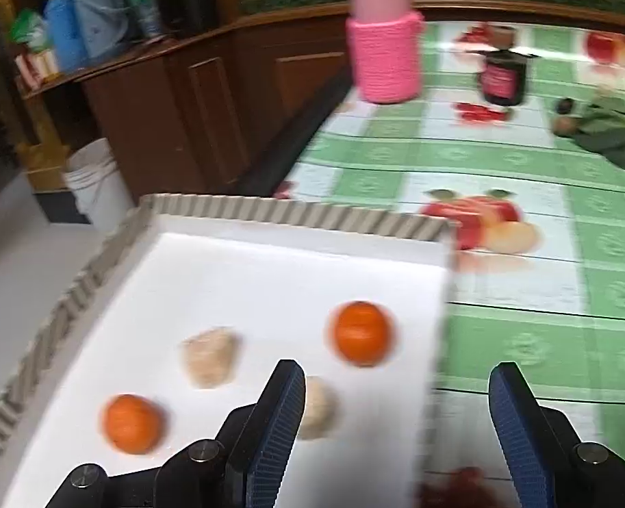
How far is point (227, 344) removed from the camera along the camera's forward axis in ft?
0.719

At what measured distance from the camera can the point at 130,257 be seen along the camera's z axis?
289 millimetres

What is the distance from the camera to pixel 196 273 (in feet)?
0.934

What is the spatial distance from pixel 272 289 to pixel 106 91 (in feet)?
4.705

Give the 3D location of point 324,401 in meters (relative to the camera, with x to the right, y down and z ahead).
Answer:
(0.004, 0.066, 0.182)

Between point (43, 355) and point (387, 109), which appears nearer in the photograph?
point (43, 355)

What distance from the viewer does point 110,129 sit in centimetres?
145.1

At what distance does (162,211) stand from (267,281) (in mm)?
107

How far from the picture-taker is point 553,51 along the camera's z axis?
1.562 ft

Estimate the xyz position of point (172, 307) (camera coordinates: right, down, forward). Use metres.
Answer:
(-0.092, 0.034, 0.265)

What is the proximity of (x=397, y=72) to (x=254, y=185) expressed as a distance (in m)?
0.213

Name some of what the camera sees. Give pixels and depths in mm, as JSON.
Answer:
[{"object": "white tray", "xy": [264, 262], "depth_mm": 282}, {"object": "small dark jar", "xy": [502, 78], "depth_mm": 406}, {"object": "pink knit-sleeved bottle", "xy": [386, 30], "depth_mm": 402}, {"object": "tabletop", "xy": [543, 317], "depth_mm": 218}]

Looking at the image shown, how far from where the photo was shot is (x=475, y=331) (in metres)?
0.223

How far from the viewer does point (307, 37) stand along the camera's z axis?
1214 mm

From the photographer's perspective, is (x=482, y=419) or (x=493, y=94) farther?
(x=493, y=94)

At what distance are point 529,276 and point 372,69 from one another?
30.8 cm

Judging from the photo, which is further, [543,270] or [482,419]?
[543,270]

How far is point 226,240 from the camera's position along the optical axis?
0.988ft
